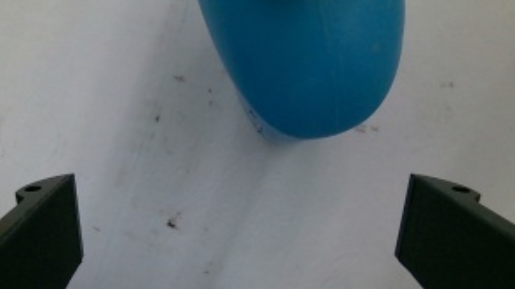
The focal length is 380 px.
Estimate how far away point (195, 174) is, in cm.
26.6
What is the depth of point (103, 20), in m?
0.264
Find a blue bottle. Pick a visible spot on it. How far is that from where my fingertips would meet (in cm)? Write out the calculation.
Where the fingertips would meet: pixel (237, 209), depth ≈ 11.4 cm
Blue bottle: pixel (307, 30), depth ≈ 9.0 cm
Forward = object depth - fingertip depth = 9.0 - 11.4 = -2.4 cm
Right of the fingertips ≈ 1.5 cm
Down from the fingertips ≈ -4.4 cm
Straight-line distance = √(forward² + right² + down²) = √((-2.4)² + 1.5² + (-4.4)²) = 5.2 cm
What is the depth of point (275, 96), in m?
0.103
